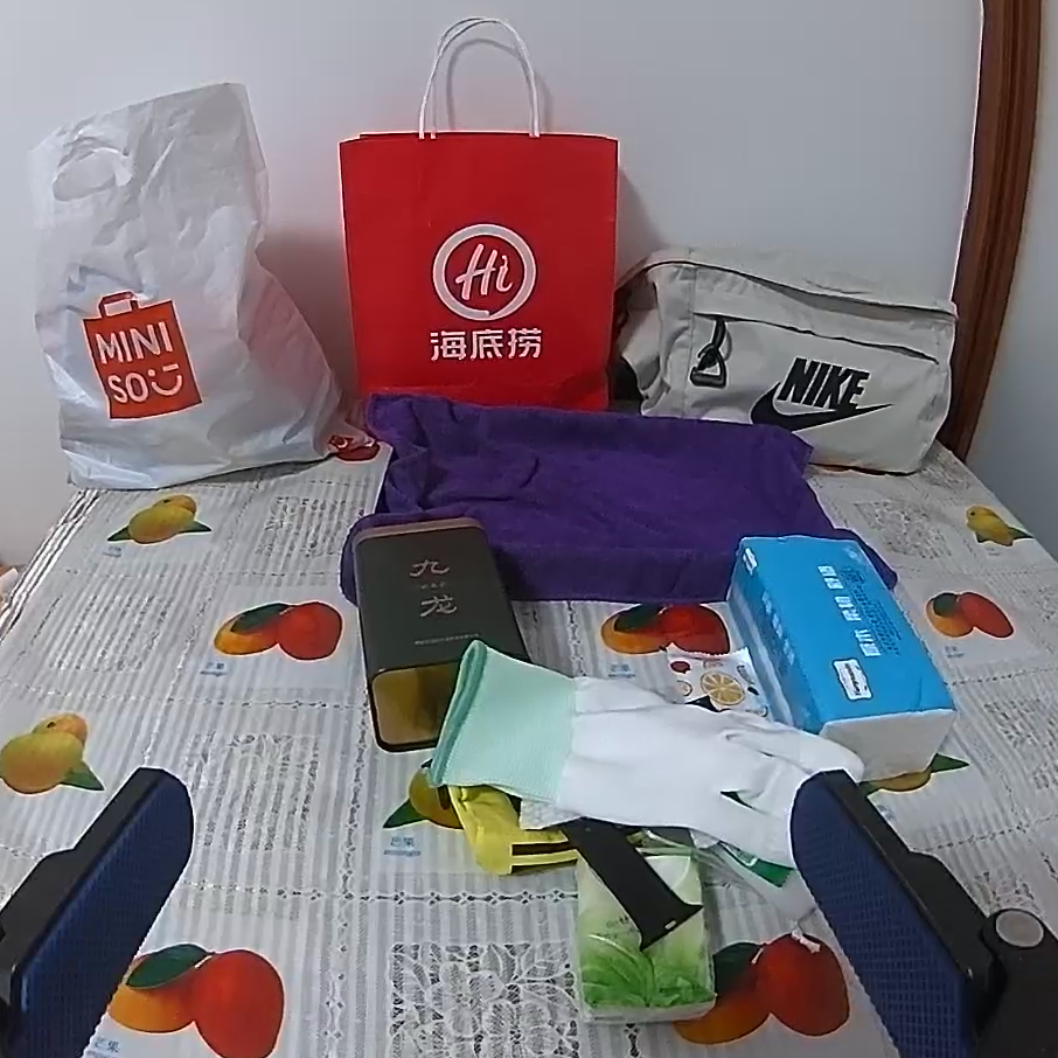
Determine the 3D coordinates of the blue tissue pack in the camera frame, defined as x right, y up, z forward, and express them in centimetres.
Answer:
(18.1, -4.8, 34.3)
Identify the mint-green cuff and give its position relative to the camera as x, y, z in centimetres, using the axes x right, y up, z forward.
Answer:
(0.7, -6.7, 32.8)
